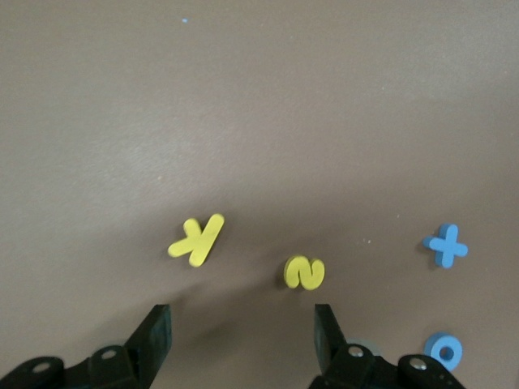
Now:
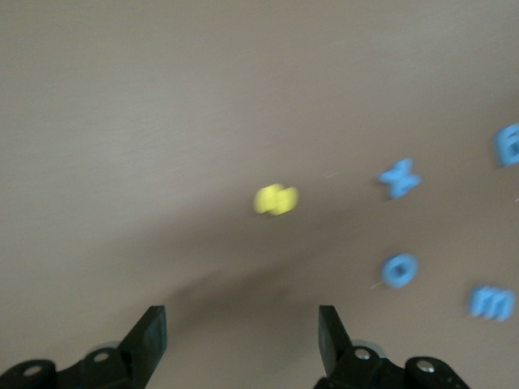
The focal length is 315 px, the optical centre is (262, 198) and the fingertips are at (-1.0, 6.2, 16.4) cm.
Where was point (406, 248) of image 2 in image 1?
[450, 328]
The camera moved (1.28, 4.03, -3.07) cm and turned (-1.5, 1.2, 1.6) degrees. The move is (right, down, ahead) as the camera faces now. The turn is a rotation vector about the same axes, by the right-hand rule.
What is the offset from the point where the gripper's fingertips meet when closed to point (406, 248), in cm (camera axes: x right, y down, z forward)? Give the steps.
Match in image 1: (450, 328)
Lens distortion: small
With the camera's turn undone = (450, 328) rotated by (1.5, -1.2, -1.6) degrees = (443, 312)
Parallax in y = 312 - 248 = 64 px
Pixels from centre = 312 - 198 = 114 px
Depth = (focal length · move down - pixels from centre · move ahead) / parallax = (315 · 4.03 - 114 · (-3.07)) / 64 = (1269.45 - (-349.98)) / 64 = 1619.43 / 64 = 25.3 cm
Right of the camera ≈ 11.7 cm
Down from the camera ≈ 4.1 cm
From the fingertips = (right, down, depth) - fingertips = (11.7, 4.1, 25.3) - (-1.0, 6.2, 16.4) = (12.7, -2.1, 8.9) cm
Would the fingertips close on that exact spot? no
